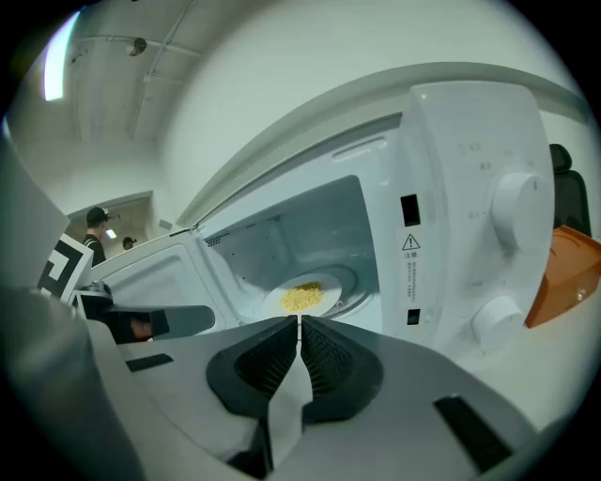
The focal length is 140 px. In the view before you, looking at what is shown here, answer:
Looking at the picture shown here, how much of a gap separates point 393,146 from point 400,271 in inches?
3.87

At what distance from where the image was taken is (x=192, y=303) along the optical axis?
0.726ft

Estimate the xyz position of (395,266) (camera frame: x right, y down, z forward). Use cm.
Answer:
(8.0, 2.0, 10.6)

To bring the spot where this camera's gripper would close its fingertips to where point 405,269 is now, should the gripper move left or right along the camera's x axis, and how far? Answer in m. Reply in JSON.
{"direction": "right", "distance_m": 0.094}

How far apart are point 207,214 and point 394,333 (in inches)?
12.05

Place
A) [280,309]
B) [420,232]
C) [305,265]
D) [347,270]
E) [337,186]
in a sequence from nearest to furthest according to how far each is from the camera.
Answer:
[420,232]
[337,186]
[280,309]
[347,270]
[305,265]

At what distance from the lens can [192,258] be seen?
229mm

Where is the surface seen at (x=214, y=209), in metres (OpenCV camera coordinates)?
(-0.129, -0.051, 0.190)

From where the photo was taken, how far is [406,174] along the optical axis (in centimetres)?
7.9

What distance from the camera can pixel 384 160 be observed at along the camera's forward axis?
0.084m

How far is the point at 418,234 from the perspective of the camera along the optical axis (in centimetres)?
8.9

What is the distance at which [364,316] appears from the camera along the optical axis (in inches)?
7.16

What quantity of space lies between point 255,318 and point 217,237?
185 millimetres

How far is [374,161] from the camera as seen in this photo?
87 mm

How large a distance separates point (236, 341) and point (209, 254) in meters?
0.244

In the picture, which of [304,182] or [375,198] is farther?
[304,182]

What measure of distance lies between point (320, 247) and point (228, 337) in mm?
395

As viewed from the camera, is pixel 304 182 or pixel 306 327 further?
pixel 304 182

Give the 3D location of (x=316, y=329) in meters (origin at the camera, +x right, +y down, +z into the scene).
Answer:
(0.010, 0.057, 0.085)

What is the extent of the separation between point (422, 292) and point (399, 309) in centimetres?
2.9

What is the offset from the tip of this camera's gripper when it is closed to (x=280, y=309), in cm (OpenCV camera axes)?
(-3.2, 7.1, 14.3)

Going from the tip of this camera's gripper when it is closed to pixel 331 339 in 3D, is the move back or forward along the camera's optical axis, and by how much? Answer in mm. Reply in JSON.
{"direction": "back", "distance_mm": 36}

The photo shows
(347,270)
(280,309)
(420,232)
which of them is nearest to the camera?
(420,232)

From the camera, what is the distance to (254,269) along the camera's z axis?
1.225ft

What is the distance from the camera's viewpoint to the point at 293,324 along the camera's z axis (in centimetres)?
9.7

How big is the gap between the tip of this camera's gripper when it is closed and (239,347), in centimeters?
5.4

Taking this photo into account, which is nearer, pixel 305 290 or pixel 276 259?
pixel 305 290
